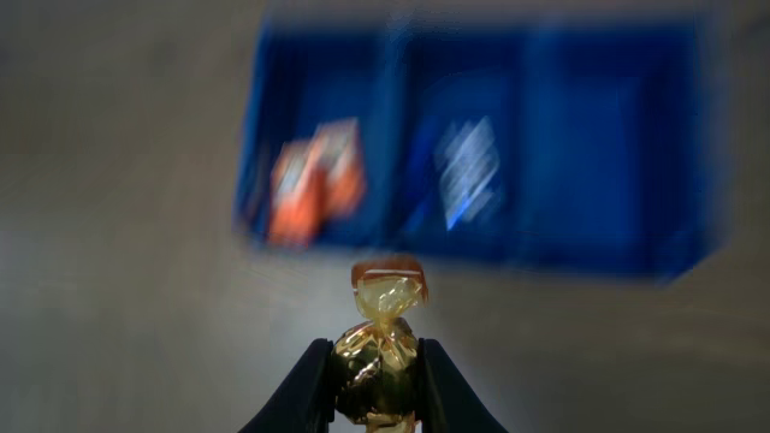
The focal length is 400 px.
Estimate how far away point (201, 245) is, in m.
0.330
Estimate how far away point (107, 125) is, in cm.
35.9
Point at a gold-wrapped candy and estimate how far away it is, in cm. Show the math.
Pixel: (373, 362)
Endpoints: (338, 339), (416, 347)
Span in the image = sqrt((416 - 338)^2 + (347 - 339)^2) = 78 px
True span ≈ 1.8 cm
Distance from the camera = focal length * true span / span in the image = 400 * 1.8 / 78 = 9.2 cm
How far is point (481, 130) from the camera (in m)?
0.317
